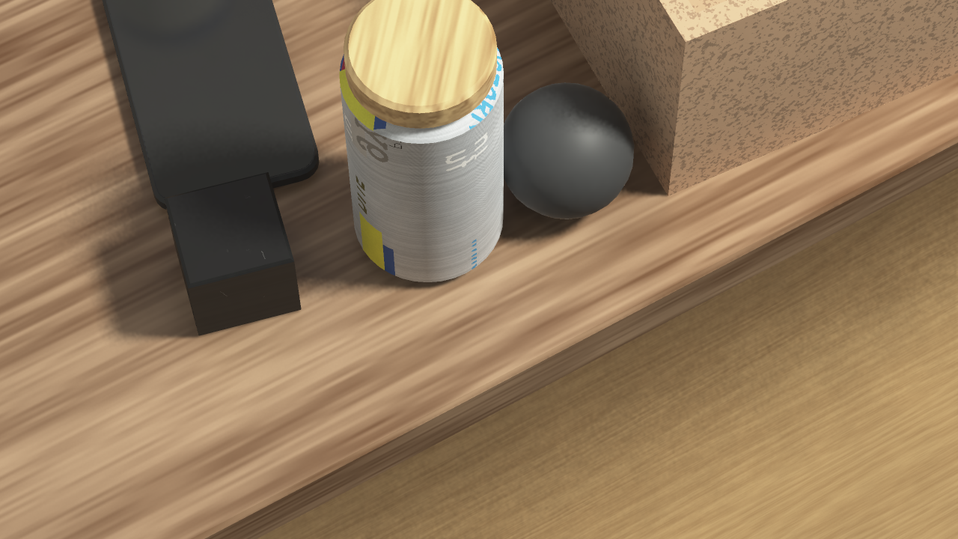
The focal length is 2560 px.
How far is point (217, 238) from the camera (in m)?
1.05
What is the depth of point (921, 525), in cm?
203.1
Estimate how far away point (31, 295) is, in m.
1.09
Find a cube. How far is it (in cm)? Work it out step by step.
Location: (233, 253)
Endpoints: (216, 185), (252, 322)
Apparent span = √((252 - 216)² + (322 - 185)²) = 142 px
Physical span ≈ 6.1 cm
Depth = focal length × physical span / apparent span = 2560 × 6.1 / 142 = 110.0 cm
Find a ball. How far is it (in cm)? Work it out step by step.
Location: (566, 150)
Endpoints: (569, 83), (569, 218)
Apparent span = 218 - 83 = 135 px
Physical span ≈ 5.7 cm
Depth = focal length × physical span / apparent span = 2560 × 5.7 / 135 = 108.1 cm
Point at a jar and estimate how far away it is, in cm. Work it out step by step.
Location: (424, 135)
Endpoints: (346, 141), (503, 141)
Apparent span = 503 - 346 = 157 px
Physical span ≈ 6.3 cm
Depth = focal length × physical span / apparent span = 2560 × 6.3 / 157 = 102.7 cm
